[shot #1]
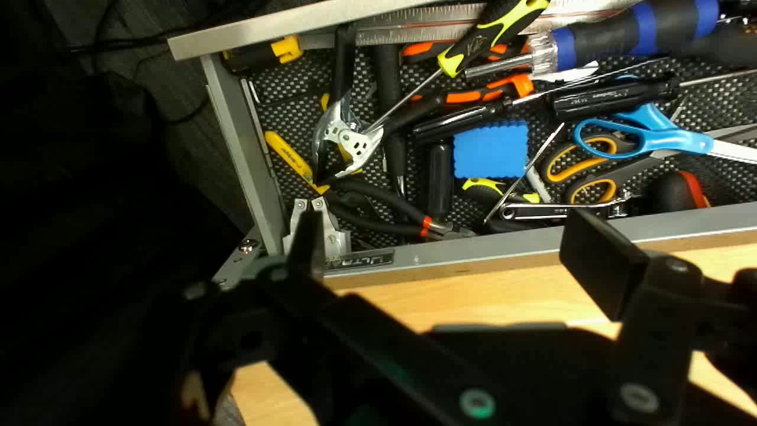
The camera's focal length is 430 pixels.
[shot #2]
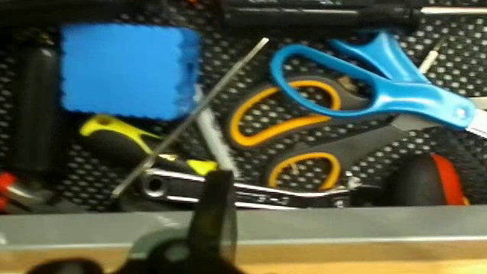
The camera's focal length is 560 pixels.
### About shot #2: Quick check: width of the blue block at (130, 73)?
About 0.049 m

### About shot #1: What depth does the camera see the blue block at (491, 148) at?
About 0.379 m

